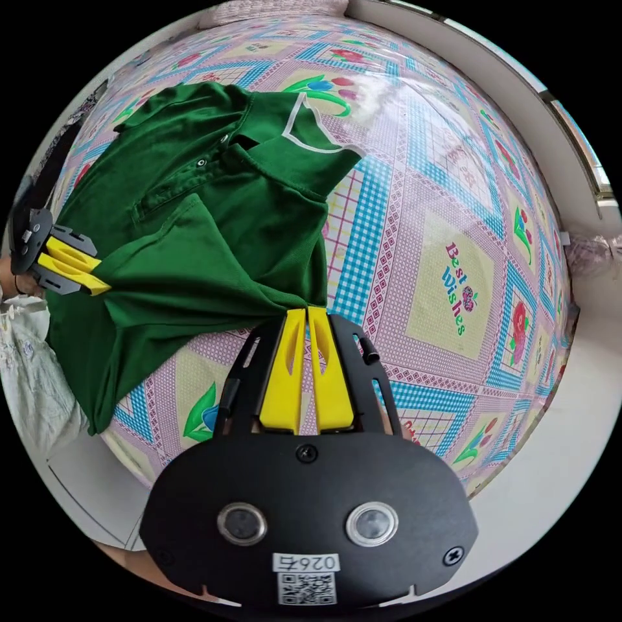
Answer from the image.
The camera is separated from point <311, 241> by 202 mm.
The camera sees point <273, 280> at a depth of 211 mm.
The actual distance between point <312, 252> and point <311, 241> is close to 20 mm.
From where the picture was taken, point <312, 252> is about 221 mm away.
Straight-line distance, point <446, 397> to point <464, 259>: 265 mm.
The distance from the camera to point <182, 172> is 190 mm.
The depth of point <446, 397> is 274 mm.
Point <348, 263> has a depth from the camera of 237 mm.
